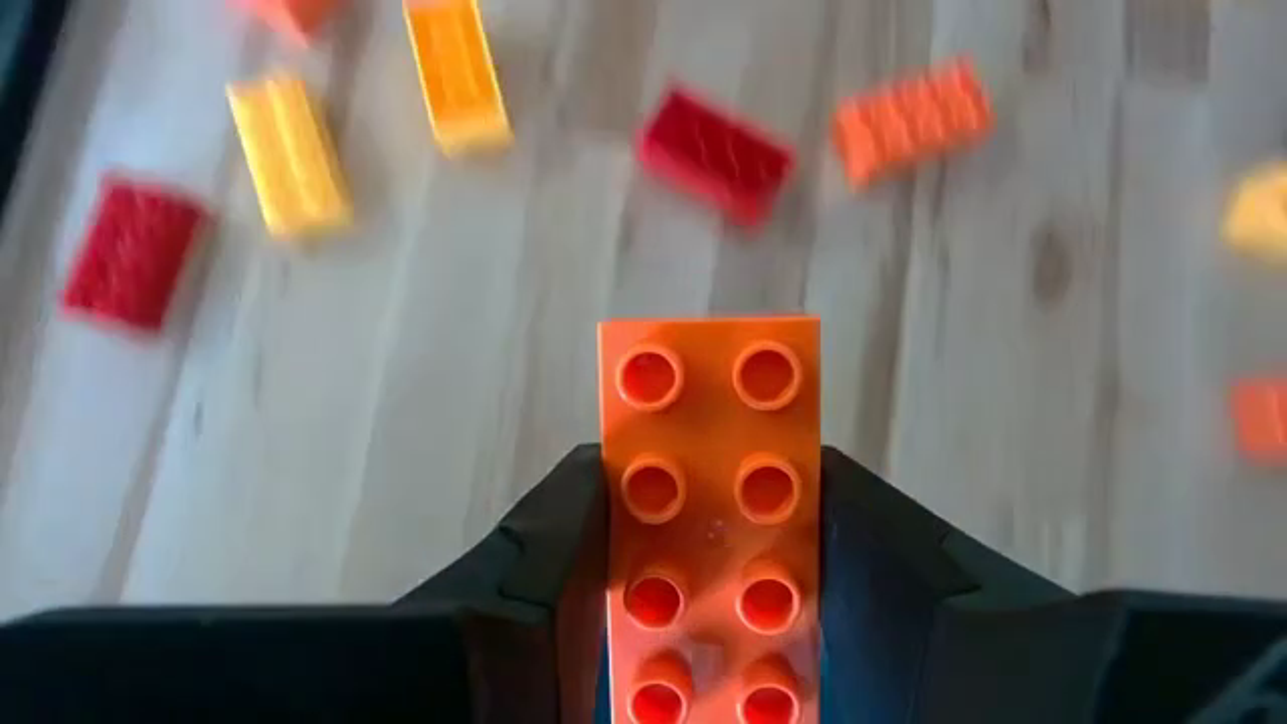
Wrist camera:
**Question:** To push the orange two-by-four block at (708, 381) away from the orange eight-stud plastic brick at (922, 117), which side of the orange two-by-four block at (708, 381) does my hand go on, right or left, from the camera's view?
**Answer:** Right.

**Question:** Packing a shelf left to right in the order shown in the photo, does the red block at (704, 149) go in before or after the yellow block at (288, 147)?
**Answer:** After.

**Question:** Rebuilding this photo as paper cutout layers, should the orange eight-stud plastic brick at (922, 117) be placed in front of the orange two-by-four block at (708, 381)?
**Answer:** No.

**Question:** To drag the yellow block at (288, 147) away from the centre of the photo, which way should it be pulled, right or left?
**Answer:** Left.

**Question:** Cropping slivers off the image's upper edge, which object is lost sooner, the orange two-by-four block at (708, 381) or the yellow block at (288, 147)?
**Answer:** The yellow block.

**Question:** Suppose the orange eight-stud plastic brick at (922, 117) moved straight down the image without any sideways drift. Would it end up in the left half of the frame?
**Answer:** No.

